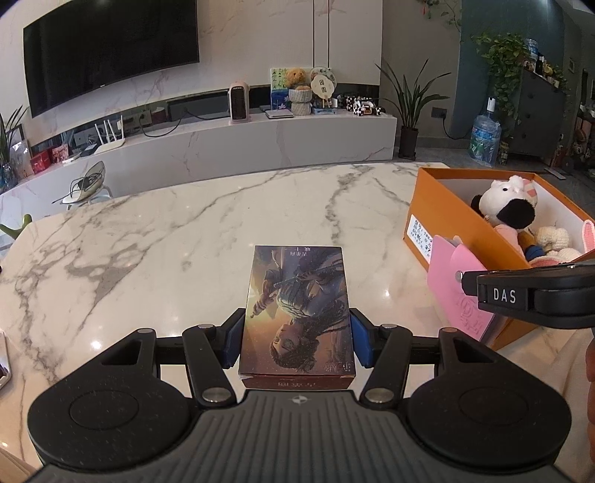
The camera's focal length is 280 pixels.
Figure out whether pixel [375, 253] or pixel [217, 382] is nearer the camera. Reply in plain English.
Of pixel [217, 382] and pixel [375, 253], the camera is closer to pixel [217, 382].
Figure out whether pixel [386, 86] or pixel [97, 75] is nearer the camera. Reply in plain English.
Of pixel [97, 75] and pixel [386, 86], the camera is closer to pixel [97, 75].
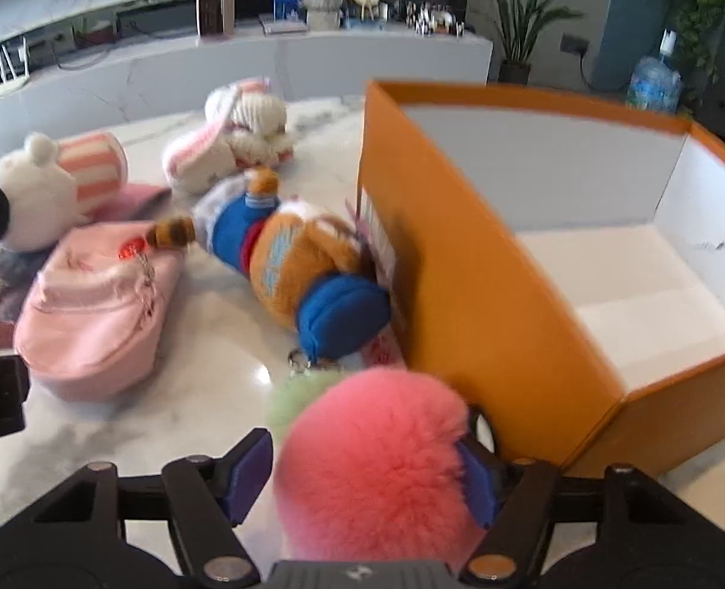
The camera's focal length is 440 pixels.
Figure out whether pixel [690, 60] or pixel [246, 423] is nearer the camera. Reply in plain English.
Of pixel [246, 423] and pixel [690, 60], the camera is closer to pixel [246, 423].
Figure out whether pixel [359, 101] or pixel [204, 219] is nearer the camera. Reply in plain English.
Of pixel [204, 219] and pixel [359, 101], the camera is closer to pixel [204, 219].
